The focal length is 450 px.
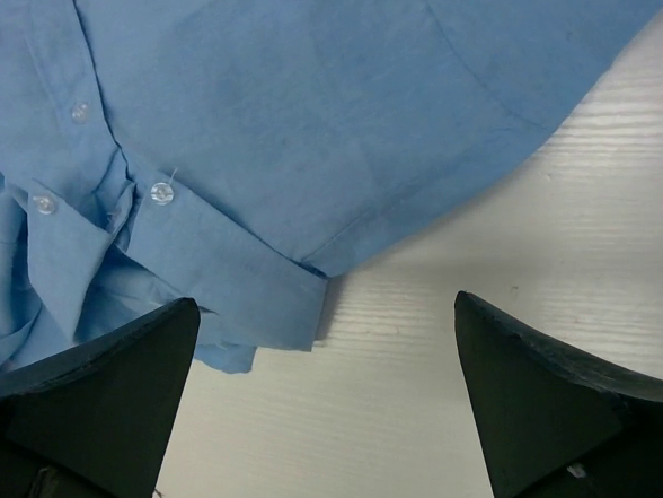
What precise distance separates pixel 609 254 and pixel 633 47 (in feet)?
0.280

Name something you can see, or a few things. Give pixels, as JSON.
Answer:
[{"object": "buttoned cuff", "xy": [220, 271]}]

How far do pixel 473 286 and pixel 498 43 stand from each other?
11.1 cm

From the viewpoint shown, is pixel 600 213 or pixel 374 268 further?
pixel 374 268

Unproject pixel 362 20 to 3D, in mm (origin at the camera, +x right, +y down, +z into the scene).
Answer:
(15, -109, 212)

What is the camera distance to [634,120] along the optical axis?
7.09 inches

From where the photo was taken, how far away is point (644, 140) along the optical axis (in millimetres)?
180

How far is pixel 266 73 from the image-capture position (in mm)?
230

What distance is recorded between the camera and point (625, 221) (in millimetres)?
187

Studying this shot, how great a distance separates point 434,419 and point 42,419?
0.666 ft

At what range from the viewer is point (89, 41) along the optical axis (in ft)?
0.866

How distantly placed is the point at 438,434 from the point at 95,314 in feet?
0.681

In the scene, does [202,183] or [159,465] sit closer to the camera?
[159,465]

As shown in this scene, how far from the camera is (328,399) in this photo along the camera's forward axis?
0.260 metres

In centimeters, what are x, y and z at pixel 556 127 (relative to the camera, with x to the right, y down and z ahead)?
(9.8, -5.3, 19.0)

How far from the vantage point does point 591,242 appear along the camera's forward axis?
7.62 inches

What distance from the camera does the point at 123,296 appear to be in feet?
0.841

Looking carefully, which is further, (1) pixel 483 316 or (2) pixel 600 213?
(2) pixel 600 213
